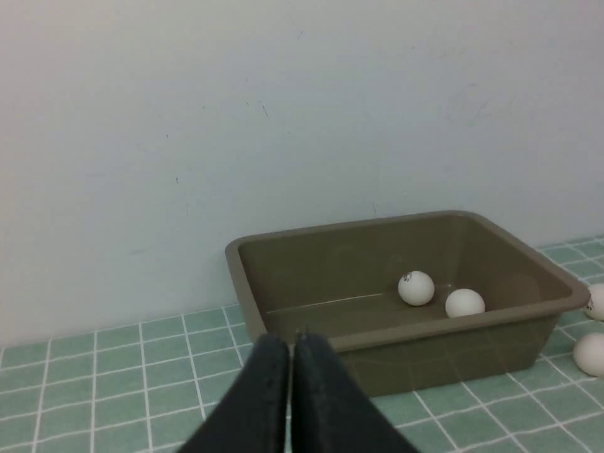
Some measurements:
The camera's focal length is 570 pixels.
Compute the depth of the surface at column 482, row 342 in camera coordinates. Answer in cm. 50.0 cm.
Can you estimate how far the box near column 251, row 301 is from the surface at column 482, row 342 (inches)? 8.0 in.
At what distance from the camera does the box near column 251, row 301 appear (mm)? 502 mm.
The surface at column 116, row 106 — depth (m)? 0.542 m.
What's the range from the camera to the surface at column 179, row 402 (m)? 0.517 m.
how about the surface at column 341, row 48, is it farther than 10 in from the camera Yes.
